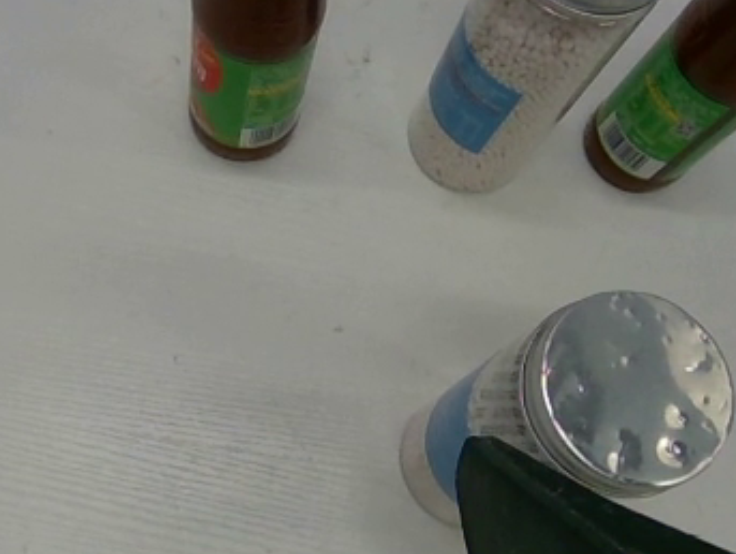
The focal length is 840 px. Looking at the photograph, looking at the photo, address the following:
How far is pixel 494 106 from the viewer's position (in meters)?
0.351

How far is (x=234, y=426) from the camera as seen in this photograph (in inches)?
13.98

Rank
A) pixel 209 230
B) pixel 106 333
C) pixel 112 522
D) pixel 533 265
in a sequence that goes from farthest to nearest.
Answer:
1. pixel 533 265
2. pixel 209 230
3. pixel 106 333
4. pixel 112 522

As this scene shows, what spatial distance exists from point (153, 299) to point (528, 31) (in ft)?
0.610

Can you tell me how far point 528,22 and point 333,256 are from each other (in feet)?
0.440

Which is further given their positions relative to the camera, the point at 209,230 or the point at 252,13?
the point at 209,230

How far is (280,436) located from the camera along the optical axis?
358 millimetres

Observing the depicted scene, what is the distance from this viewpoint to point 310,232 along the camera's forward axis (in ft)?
1.294

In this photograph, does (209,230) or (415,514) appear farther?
(209,230)

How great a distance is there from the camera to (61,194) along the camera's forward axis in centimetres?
37.6

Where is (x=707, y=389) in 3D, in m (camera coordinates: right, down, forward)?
(0.091, 0.031, 0.242)

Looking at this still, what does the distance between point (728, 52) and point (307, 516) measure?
0.800ft

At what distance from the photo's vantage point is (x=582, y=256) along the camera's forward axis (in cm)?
42.0

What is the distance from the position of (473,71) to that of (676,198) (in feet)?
0.501

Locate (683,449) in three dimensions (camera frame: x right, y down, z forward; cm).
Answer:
(8.3, 4.6, 23.4)

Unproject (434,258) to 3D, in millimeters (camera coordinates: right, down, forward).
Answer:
(30, -8, 403)

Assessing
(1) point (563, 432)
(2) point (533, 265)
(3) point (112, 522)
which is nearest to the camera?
(1) point (563, 432)

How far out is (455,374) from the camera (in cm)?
38.5

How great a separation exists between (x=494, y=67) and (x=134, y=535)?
0.765 feet

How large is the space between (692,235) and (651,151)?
0.056 metres

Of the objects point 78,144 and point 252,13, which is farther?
point 78,144

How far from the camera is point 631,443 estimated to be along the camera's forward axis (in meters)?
0.231

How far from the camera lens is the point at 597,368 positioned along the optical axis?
0.237 meters
